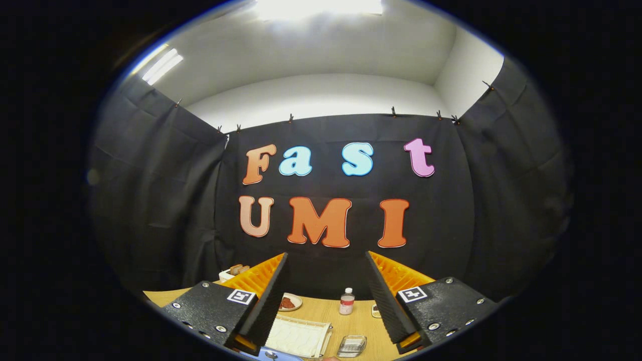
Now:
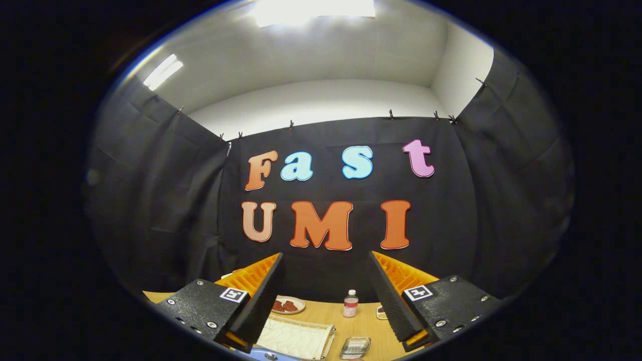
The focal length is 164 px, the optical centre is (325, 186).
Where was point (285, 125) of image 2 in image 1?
[284, 118]
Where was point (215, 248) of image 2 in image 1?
[212, 243]
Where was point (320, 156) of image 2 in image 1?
[319, 152]
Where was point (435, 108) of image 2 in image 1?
[438, 107]
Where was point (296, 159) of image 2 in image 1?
[295, 154]
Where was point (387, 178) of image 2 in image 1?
[387, 176]
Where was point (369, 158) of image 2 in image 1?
[369, 155]
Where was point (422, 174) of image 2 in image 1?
[422, 173]
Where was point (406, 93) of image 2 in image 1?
[409, 90]
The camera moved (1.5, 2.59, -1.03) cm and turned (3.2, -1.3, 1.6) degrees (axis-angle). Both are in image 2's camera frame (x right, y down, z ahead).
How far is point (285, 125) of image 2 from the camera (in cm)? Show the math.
Match in image 1: (284, 118)
Lens distortion: too large to triangulate
Depth by eye ~ 144.9 cm
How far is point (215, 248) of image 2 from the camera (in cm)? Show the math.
Match in image 1: (212, 243)
Lens distortion: too large to triangulate
Depth by eye ~ 89.4 cm
